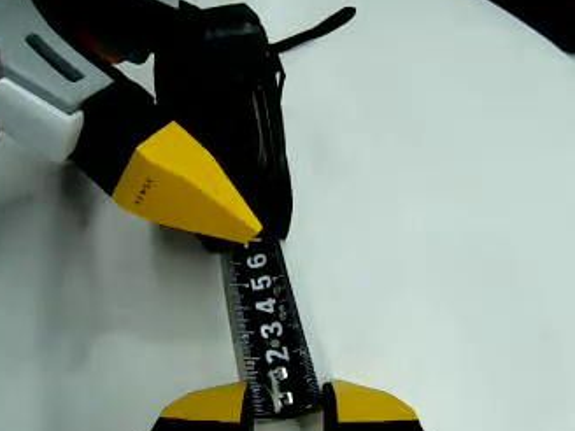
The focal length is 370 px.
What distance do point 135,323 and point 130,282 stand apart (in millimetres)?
21

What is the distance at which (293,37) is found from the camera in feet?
0.890

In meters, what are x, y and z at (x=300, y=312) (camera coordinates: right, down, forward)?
(0.005, 0.040, 0.150)

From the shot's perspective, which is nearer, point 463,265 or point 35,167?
point 463,265

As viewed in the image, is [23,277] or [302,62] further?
[302,62]

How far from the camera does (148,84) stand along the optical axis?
0.268 metres

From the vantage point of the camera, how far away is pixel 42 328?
0.149 m

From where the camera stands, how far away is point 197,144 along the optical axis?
0.401 ft

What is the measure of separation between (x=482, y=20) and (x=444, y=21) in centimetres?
5.0

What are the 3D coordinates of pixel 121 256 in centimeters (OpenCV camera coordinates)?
(-8.2, 2.1, 17.2)

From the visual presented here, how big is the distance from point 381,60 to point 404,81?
0.031m

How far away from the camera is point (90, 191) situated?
7.85 inches

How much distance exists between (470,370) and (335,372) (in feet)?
0.180

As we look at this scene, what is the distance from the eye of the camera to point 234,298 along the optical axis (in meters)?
0.142

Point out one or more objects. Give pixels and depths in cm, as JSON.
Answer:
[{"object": "blade", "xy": [269, 312], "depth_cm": 12.6}]

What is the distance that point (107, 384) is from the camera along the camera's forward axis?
0.133m

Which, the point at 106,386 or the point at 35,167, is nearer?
the point at 106,386

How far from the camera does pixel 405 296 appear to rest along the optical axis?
149 mm
